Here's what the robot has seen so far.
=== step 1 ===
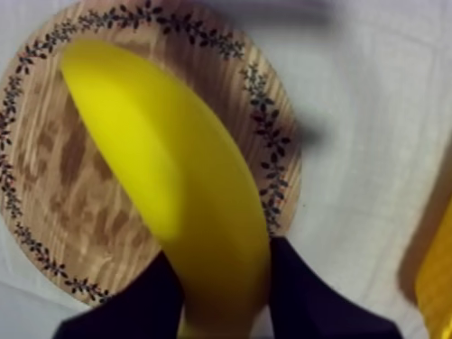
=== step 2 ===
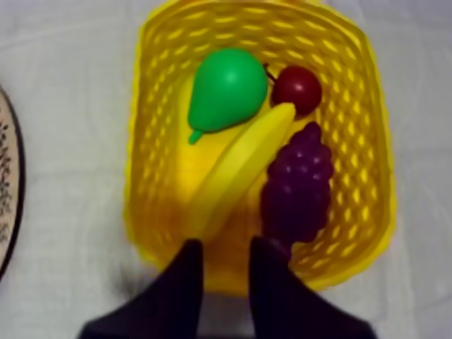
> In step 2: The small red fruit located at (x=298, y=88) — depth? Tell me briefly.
Estimated at 11.6 in.
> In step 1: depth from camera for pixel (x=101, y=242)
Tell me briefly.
I'd say 12.5 in.
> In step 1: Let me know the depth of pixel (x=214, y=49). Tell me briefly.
About 10.4 in.
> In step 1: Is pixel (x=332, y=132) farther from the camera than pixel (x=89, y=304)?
No
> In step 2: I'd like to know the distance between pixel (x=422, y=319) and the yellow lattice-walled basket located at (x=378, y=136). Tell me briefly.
8.3 in
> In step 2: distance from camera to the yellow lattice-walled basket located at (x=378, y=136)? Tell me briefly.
Approximately 9.4 in.
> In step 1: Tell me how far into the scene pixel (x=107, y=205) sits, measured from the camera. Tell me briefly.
Close to 12.2 in.
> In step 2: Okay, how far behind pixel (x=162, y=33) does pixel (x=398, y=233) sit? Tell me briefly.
Around 2.5 in deeper.
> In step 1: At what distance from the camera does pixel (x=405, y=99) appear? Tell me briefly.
Depth: 10.8 in.
